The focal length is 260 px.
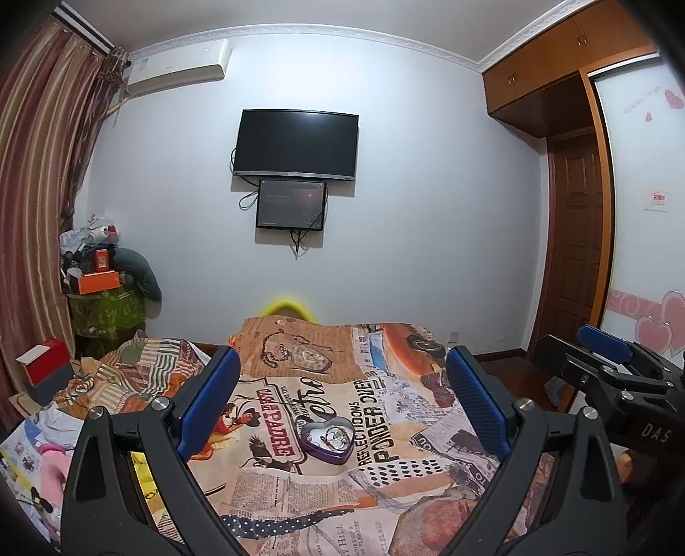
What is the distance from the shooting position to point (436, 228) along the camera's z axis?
1687 millimetres

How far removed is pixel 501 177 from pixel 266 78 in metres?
1.89

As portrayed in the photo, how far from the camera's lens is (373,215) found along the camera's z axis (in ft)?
5.29

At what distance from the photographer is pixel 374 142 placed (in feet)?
5.04

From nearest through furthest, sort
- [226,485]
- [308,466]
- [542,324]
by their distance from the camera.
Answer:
[226,485], [308,466], [542,324]

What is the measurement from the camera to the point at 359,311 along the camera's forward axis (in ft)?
5.60

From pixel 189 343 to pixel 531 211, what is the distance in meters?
2.56

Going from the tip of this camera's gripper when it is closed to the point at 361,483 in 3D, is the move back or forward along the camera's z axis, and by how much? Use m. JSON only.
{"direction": "forward", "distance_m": 0.171}

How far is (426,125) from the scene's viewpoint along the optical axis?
5.112 ft

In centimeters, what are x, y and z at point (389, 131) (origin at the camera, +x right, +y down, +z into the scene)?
(30.7, -95.2, 153.4)

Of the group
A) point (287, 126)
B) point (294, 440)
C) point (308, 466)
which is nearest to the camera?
point (308, 466)

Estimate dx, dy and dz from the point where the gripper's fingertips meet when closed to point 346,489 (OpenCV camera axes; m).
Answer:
(0.004, 0.281, 0.164)

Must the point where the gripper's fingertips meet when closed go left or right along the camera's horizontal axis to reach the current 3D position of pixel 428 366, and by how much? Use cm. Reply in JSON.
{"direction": "right", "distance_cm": 28.7}

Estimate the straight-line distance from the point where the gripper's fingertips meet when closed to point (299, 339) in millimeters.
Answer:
801

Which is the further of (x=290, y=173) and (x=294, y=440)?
(x=290, y=173)

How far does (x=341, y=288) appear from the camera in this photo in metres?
1.66

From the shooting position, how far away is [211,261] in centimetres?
151.3

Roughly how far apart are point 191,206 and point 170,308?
2.311 ft

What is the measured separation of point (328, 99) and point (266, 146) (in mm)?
537

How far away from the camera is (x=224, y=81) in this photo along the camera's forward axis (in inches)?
51.53

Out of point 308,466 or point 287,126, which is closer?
point 308,466

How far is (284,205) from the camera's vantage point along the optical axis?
4.762 feet

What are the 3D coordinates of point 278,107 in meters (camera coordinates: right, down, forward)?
(-0.415, -1.087, 1.409)

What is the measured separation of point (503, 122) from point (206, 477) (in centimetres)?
263.0

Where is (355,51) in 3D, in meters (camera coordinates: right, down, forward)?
(0.089, -1.626, 1.390)

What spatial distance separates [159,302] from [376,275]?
1.51 meters

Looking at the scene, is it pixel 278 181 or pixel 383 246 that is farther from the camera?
pixel 383 246
